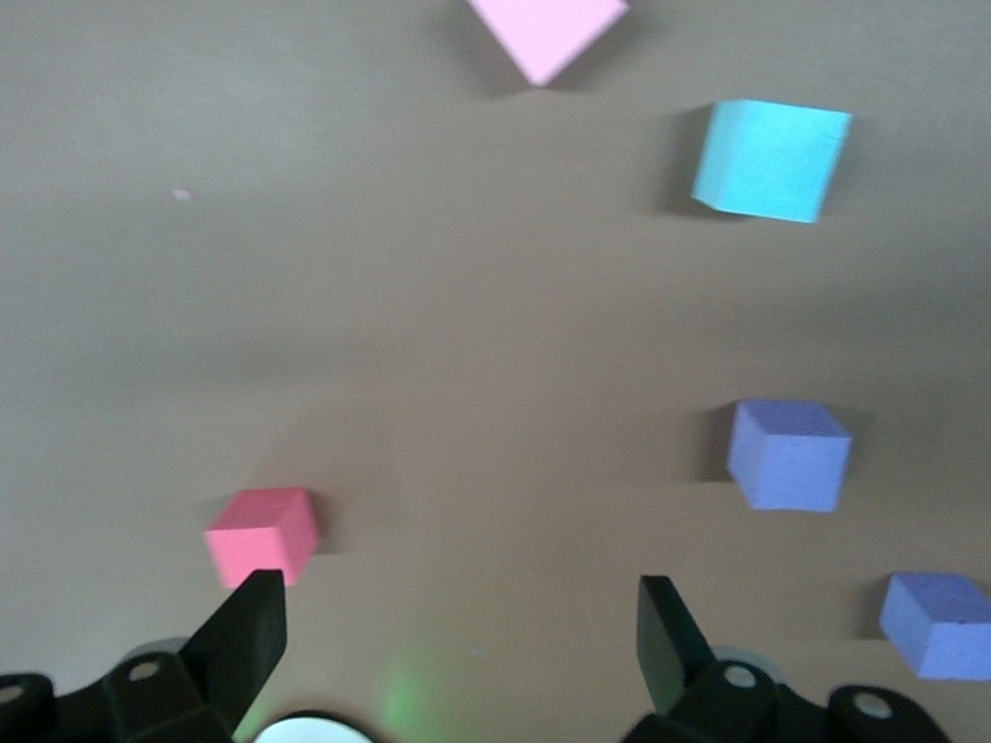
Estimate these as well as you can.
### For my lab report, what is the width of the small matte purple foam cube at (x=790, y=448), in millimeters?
81 millimeters

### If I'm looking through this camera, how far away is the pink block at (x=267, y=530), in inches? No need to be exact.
19 inches

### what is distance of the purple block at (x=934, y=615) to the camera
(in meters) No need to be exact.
0.48 meters

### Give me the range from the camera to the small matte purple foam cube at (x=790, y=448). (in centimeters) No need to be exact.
42 centimeters

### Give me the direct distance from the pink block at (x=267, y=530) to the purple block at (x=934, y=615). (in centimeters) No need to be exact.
54 centimeters

